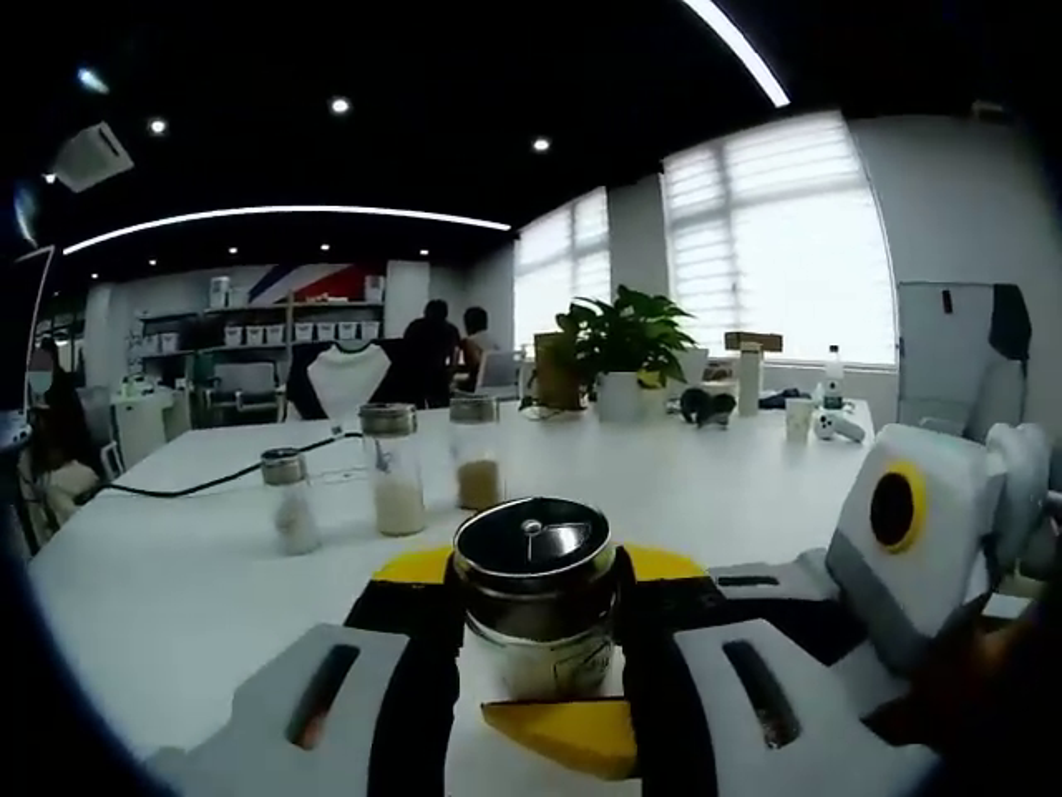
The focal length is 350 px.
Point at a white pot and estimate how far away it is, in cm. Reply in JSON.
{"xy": [621, 402], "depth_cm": 88.9}
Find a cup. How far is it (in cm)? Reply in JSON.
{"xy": [798, 407], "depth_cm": 59.6}
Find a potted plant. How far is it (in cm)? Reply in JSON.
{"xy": [628, 336], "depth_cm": 87.2}
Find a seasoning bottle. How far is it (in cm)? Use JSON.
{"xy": [389, 424], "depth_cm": 28.5}
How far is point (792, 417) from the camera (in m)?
0.606
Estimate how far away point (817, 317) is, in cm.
161.3
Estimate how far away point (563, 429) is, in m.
0.829
